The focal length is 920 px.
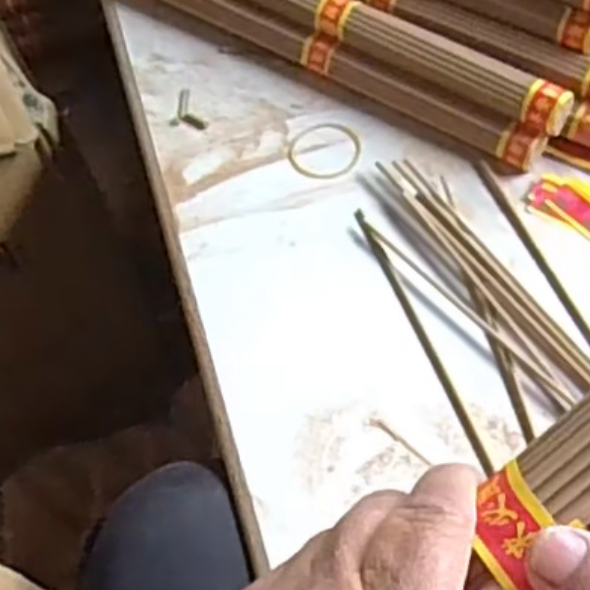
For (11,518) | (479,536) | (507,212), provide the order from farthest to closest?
1. (11,518)
2. (507,212)
3. (479,536)

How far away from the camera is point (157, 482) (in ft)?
1.57

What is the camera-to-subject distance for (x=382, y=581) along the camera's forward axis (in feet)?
0.68

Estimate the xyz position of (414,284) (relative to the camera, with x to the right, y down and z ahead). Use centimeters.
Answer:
(6.7, -0.6, 51.6)

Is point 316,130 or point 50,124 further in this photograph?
point 50,124

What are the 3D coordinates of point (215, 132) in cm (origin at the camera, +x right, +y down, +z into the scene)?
(-4.9, -10.2, 59.5)

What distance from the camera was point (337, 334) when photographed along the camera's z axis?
507 millimetres

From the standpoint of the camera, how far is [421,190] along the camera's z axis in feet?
1.80

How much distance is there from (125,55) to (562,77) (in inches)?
11.35

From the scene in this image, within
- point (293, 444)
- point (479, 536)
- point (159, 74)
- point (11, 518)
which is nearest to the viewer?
point (479, 536)

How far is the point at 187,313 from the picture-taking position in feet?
1.71

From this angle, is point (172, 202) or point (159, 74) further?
point (159, 74)

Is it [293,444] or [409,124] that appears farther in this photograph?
[409,124]

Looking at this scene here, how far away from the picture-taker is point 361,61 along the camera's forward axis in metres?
0.59

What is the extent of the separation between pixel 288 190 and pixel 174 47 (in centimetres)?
15.1

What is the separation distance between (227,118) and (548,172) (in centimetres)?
20.6

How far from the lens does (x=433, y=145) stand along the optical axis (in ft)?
1.89

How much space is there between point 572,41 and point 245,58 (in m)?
0.22

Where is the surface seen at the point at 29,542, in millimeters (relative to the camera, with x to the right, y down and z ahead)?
(-233, 219, 823)

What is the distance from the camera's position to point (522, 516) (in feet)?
0.72

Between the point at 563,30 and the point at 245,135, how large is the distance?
0.20 meters

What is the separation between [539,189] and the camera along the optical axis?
1.787 ft
